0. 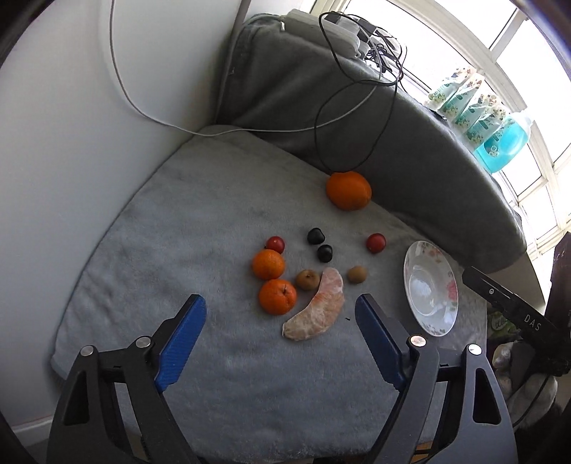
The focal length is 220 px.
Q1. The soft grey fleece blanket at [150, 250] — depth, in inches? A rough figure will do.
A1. 9 inches

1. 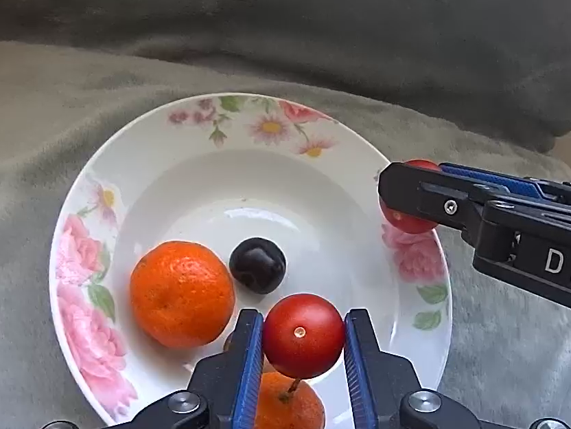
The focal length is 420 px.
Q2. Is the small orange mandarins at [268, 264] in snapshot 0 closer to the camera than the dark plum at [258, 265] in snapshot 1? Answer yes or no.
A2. No

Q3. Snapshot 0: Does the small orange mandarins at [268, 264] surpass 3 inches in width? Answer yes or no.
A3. No

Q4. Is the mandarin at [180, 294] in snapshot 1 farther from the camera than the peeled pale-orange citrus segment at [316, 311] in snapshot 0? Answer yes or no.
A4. No

